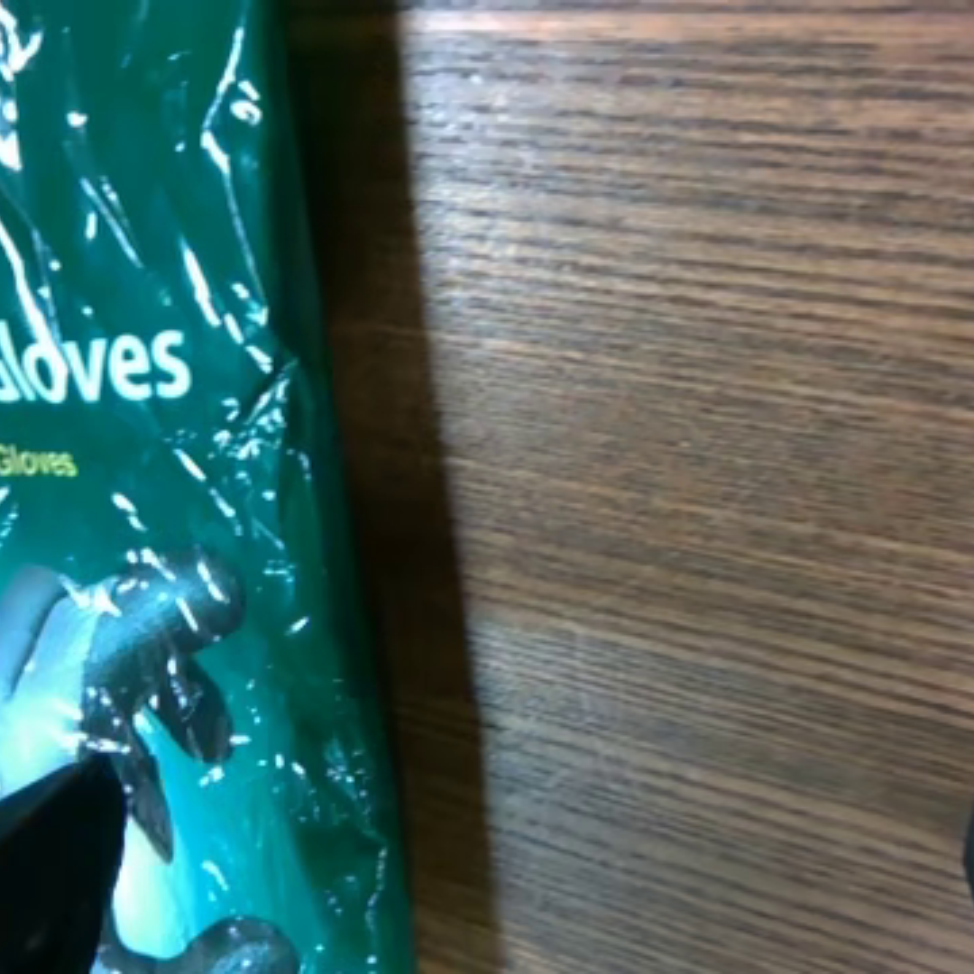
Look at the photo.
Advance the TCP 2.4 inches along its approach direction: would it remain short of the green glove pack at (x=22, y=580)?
no
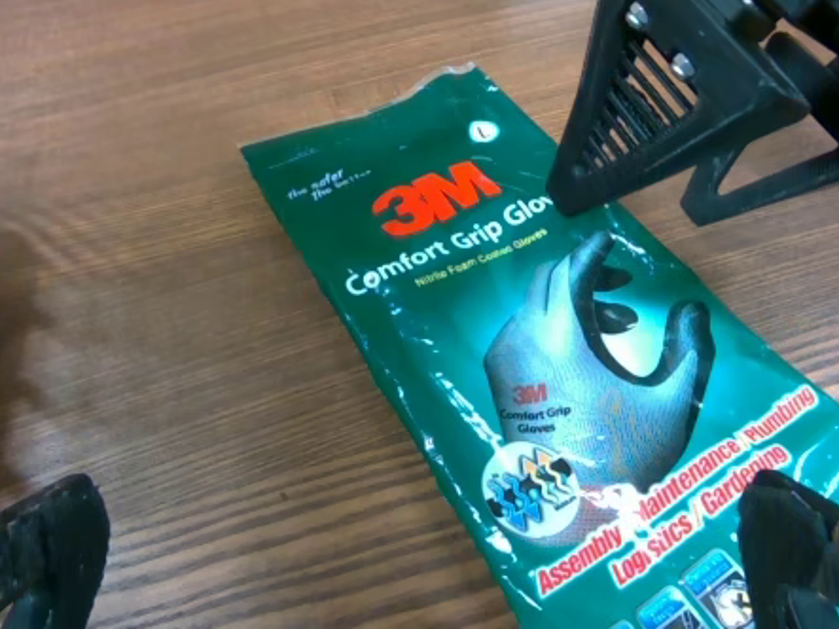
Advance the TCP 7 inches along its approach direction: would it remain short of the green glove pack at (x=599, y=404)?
no
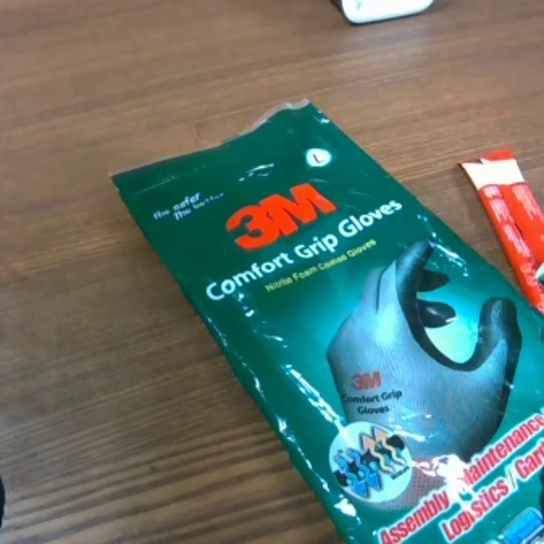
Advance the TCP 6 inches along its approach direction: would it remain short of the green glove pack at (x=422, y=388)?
no
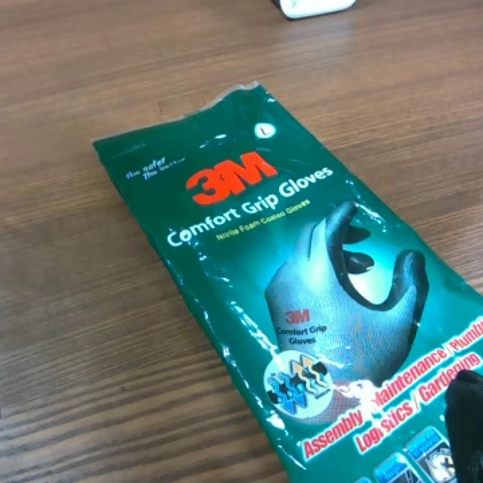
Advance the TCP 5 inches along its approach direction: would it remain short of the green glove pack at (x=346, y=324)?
no
